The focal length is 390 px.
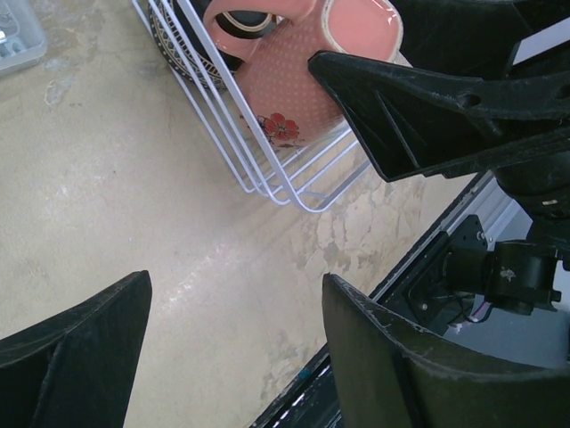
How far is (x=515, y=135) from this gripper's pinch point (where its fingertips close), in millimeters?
134

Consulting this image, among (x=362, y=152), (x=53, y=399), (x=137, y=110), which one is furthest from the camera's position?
(x=362, y=152)

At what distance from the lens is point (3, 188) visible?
0.271 metres

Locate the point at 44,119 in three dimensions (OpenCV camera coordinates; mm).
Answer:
(-190, -75, 287)

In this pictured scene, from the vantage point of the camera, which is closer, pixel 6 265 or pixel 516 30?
pixel 516 30

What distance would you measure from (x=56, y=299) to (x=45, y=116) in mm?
146

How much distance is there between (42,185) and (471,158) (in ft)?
0.973

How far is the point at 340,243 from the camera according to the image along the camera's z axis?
0.476 meters

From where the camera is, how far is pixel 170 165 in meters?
0.348

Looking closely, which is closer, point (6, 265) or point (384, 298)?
point (6, 265)

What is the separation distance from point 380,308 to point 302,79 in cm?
15.5

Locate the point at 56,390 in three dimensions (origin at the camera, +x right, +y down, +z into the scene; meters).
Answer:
(-0.046, 0.035, 0.073)

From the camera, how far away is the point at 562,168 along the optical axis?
20.2cm

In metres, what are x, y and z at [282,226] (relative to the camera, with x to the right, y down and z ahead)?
(-0.003, 0.013, 0.424)

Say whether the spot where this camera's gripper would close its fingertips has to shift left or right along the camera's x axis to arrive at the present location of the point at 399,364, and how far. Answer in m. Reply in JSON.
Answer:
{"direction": "right", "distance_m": 0.040}

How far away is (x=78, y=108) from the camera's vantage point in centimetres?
30.1

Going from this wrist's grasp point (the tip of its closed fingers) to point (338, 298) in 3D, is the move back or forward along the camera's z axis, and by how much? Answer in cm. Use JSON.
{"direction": "back", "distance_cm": 2.9}

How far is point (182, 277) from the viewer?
0.357 meters

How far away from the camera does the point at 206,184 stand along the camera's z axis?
0.370 m

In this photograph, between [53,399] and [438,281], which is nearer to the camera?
[53,399]

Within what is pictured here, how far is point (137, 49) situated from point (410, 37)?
0.745 ft

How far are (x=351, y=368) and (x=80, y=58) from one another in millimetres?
319

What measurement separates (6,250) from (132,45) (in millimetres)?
198

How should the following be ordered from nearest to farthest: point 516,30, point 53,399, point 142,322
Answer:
point 53,399, point 142,322, point 516,30

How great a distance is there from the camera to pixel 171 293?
351mm

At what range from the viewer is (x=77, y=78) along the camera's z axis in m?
0.300

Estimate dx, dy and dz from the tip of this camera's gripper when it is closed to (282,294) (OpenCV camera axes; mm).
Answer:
(16, 64, 280)
